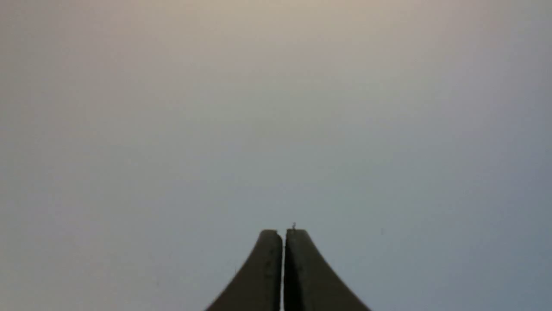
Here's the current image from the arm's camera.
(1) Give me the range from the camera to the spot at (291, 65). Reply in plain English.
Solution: The camera is 47.0 cm from the spot at (291, 65).
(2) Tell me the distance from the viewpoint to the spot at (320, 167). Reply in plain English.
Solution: 47.6 cm or so.
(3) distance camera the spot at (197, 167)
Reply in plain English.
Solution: I'd say 48.1 cm.
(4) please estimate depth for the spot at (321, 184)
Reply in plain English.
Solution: 47.8 cm from the camera.
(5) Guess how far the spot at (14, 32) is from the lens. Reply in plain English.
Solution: Depth: 47.5 cm.
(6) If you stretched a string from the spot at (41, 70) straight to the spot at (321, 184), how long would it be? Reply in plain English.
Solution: Straight line: 37.0 cm.
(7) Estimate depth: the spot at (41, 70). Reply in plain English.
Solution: That's 47.8 cm.
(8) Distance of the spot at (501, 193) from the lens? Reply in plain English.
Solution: 47.2 cm or so.
